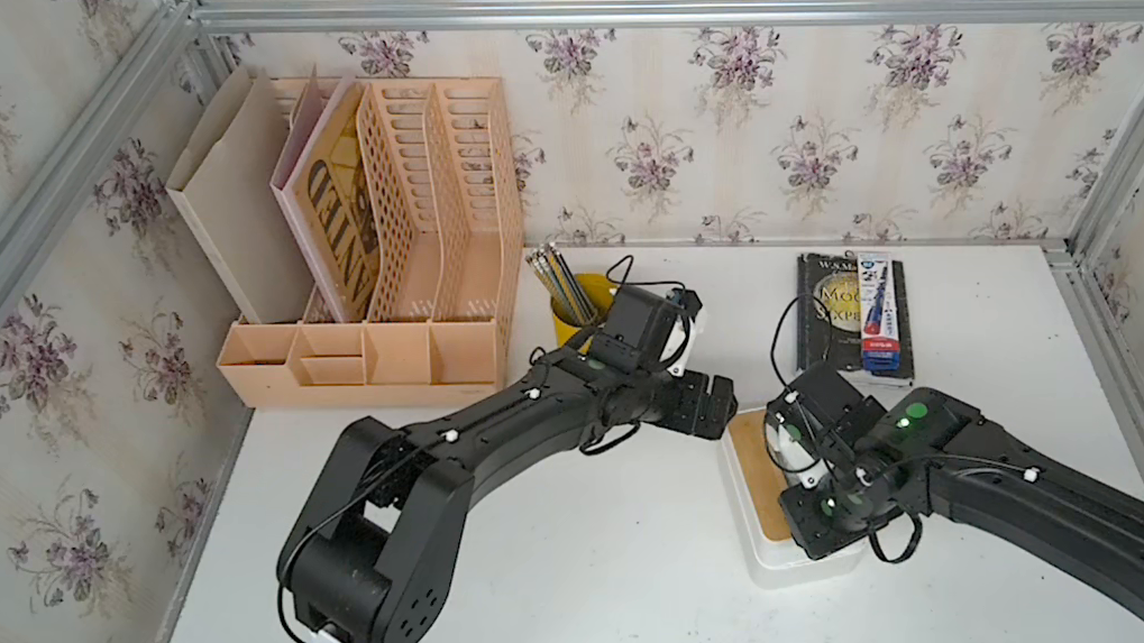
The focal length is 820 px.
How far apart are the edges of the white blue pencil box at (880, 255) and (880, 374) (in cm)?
18.8
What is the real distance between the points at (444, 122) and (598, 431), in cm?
57.4
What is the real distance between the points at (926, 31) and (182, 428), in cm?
103.0
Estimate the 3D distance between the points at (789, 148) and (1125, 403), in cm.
56.2
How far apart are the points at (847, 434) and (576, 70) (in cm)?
65.2
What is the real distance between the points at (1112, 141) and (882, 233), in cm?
33.2
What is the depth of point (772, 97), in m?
1.096
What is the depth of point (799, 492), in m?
0.743
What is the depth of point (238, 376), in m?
0.991
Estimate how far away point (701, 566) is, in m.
0.913
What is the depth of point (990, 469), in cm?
53.5
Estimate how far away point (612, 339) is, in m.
0.752
